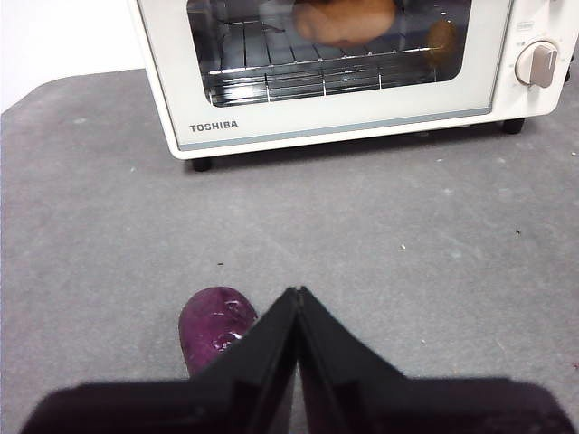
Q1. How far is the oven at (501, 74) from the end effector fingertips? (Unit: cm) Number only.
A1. 33.1

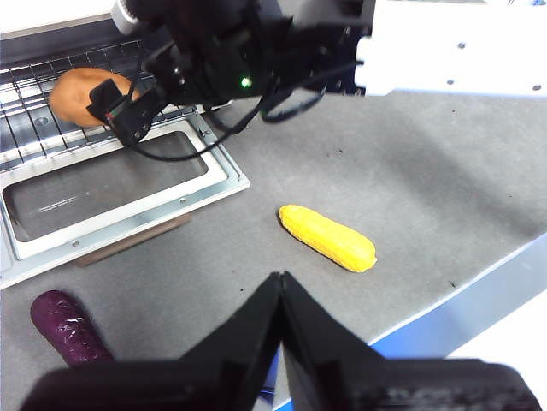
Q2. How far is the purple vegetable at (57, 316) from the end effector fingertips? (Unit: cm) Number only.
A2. 34.2

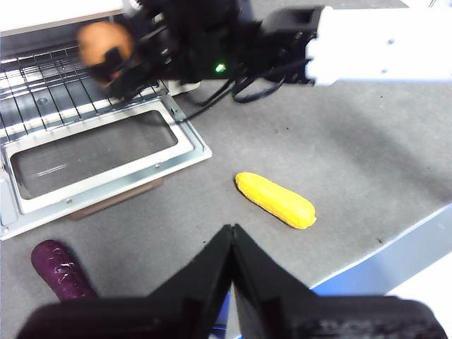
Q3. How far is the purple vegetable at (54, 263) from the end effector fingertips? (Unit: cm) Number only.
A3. 33.9

